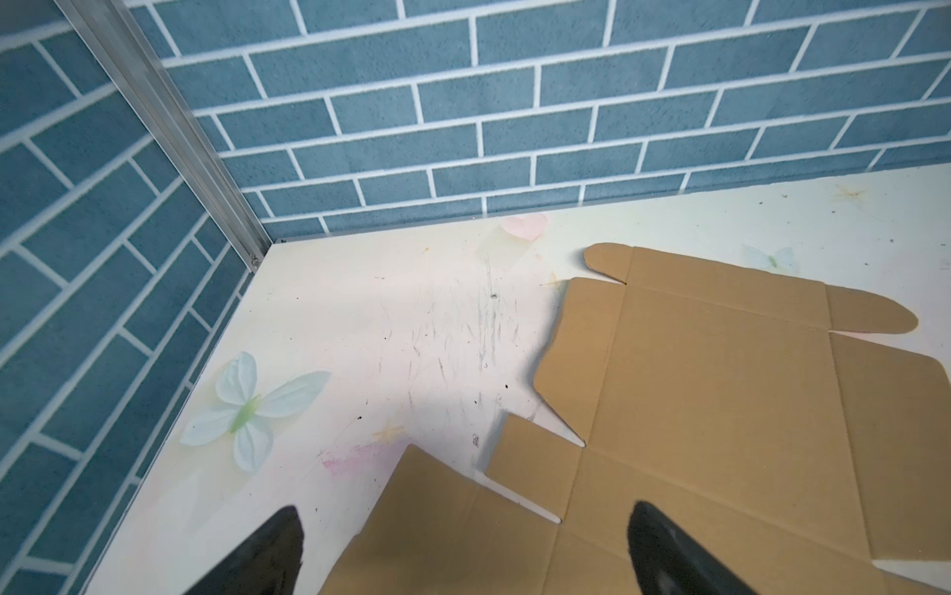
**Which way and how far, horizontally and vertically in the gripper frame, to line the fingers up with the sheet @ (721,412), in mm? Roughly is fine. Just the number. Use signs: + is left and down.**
(-171, 64)

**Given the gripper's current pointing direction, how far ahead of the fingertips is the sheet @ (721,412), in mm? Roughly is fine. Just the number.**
109

